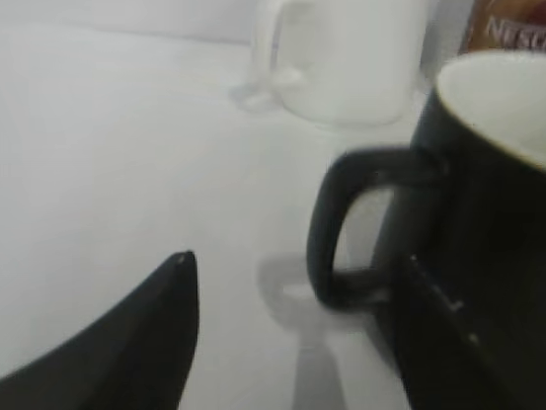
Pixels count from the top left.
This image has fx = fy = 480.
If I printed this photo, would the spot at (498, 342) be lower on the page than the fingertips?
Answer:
Yes.
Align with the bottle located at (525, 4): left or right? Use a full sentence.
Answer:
To line up with the bottle located at (525, 4), the gripper must shift right.
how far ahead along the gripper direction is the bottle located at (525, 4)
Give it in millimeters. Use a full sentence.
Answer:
The fingertips would draw level with the bottle located at (525, 4) after a forward move of 181 mm.
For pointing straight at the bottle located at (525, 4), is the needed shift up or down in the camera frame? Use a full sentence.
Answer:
In my own camera frame, to point at the bottle located at (525, 4) I have to go up.
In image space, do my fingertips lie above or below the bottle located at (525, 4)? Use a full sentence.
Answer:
In the photo, the fingertips are below the bottle located at (525, 4).
